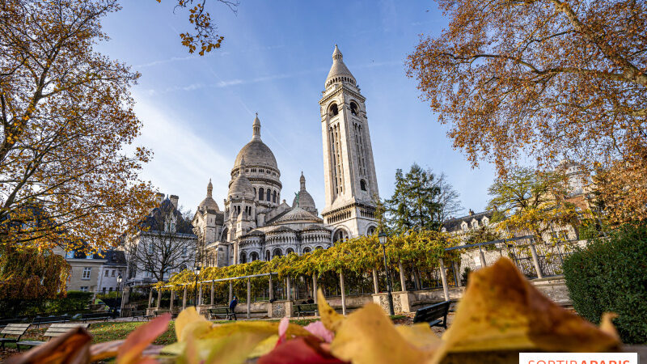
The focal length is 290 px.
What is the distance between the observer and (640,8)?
6.34 m

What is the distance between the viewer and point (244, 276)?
1638cm

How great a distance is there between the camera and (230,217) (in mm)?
46094

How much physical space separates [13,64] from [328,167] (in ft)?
124

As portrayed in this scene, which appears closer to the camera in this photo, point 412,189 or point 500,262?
point 500,262

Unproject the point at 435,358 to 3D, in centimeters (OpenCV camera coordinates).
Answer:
(12, 20, 33)

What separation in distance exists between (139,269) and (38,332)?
97.1 ft

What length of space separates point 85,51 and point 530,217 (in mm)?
20435

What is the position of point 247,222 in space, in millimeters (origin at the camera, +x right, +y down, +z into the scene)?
(-11440, 6113, 44000)

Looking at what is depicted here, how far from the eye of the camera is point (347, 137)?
43.9 meters

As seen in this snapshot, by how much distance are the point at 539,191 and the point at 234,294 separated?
901 inches

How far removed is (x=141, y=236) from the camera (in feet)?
125

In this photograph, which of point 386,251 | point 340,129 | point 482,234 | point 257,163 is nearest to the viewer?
point 386,251

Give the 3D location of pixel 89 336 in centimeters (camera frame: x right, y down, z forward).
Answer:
(-37, 25, 47)

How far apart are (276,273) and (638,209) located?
1402 cm

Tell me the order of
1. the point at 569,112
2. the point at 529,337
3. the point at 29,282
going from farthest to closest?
1. the point at 29,282
2. the point at 569,112
3. the point at 529,337

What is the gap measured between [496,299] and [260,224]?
47.3m

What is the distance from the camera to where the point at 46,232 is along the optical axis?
8.59 meters

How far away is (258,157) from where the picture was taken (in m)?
55.6

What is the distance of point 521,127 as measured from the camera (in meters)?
8.66

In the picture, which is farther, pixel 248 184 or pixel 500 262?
pixel 248 184

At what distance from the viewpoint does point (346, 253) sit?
1420cm

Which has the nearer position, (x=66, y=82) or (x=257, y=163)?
(x=66, y=82)
